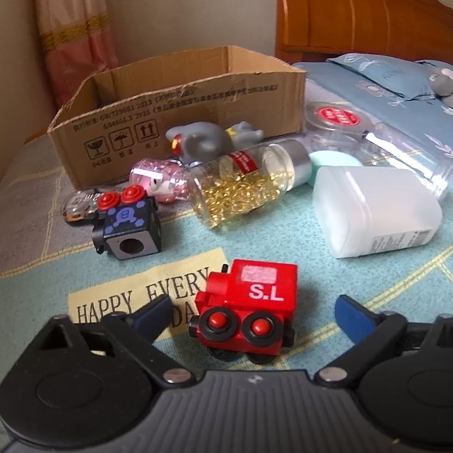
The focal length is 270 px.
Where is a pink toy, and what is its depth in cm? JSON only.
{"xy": [162, 179], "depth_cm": 19.5}
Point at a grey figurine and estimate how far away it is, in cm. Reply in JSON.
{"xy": [199, 142], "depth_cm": 18.3}
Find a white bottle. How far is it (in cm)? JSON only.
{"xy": [367, 210], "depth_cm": 15.1}
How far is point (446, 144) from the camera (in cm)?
54.7
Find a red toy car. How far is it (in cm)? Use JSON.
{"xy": [247, 307], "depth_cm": 12.4}
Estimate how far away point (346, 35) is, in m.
0.912
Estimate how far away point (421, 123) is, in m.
0.617
